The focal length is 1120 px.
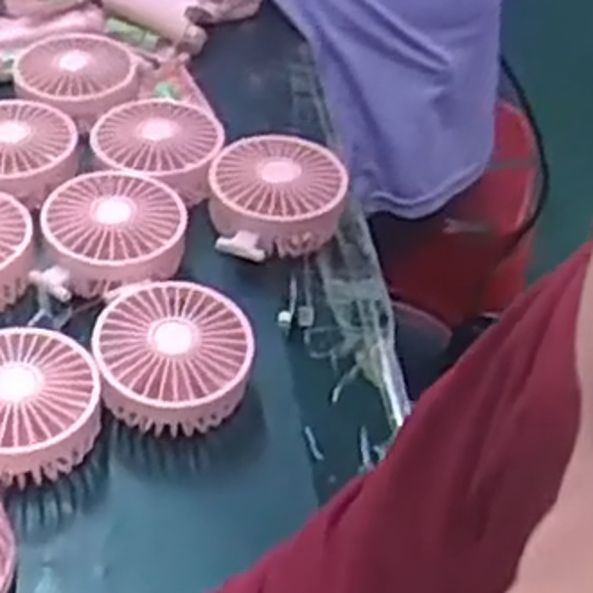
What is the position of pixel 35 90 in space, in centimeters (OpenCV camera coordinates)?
(-18.3, -14.4, 77.2)

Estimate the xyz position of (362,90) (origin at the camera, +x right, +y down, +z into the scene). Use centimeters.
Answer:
(5.6, -17.7, 97.7)

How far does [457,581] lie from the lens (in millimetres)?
319

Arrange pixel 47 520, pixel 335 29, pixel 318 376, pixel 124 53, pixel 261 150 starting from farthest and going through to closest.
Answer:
1. pixel 335 29
2. pixel 124 53
3. pixel 261 150
4. pixel 318 376
5. pixel 47 520

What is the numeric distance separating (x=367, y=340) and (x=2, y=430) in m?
0.233

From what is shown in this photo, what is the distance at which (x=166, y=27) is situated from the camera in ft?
2.963

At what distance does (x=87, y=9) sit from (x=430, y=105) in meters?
0.312

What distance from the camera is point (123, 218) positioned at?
67.3 centimetres

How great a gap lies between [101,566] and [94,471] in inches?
2.62

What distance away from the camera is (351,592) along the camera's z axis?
35.7cm

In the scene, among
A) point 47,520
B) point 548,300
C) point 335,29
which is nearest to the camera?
point 548,300

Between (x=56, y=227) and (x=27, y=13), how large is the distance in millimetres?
286

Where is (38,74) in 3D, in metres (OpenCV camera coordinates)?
(-0.183, -0.157, 0.782)

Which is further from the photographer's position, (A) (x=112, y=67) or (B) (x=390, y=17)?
(B) (x=390, y=17)

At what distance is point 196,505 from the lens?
60.1 centimetres

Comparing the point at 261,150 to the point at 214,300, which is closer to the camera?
the point at 214,300

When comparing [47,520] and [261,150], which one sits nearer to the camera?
[47,520]

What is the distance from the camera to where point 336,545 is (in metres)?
0.388

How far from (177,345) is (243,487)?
0.284ft

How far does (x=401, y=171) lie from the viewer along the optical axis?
995mm

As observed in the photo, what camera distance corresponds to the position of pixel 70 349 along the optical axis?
0.601 metres

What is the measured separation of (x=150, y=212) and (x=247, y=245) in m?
0.064

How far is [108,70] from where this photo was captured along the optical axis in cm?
79.9
